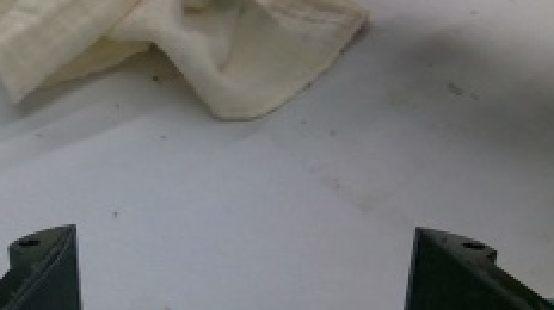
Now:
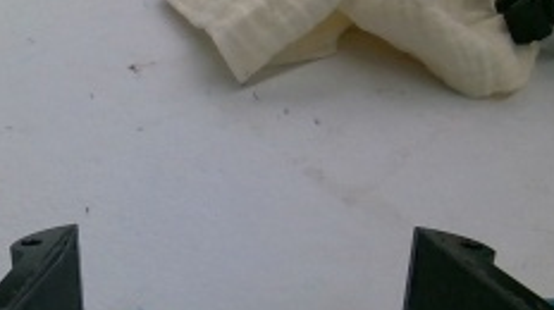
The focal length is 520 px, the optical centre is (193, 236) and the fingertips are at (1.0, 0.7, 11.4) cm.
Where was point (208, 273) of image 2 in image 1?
[232, 274]
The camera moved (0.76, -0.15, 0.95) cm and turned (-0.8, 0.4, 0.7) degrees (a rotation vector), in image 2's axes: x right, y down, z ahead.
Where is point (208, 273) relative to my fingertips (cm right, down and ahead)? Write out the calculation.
Match in image 1: (232, 274)
Lens distortion: small
With the camera's turn undone = (232, 274) rotated by (0.8, -0.4, -0.7) degrees = (229, 266)
Disparity in x = 229 − 208 = 21 px
Pixels from centre = 229 − 193 = 36 px
Depth = (focal length × move right − pixels from centre × move ahead) / disparity = (520 × 0.76 − 36 × 0.95) / 21 = (395.2 − 34.2) / 21 = 361 / 21 = 17.2 cm
Right of the camera = (x − centre x) × depth / focal length = (208 − 193) × 17.2 / 520 = 0.5 cm
Down from the camera = (y − centre y) × depth / focal length = (273 − 236) × 17.2 / 520 = 1.2 cm
From the fingertips = (right, down, depth) − fingertips = (0.5, 1.2, 17.2) − (1.0, 0.7, 11.4) = (-0.5, 0.5, 5.8) cm
Is that point where the fingertips would close? no
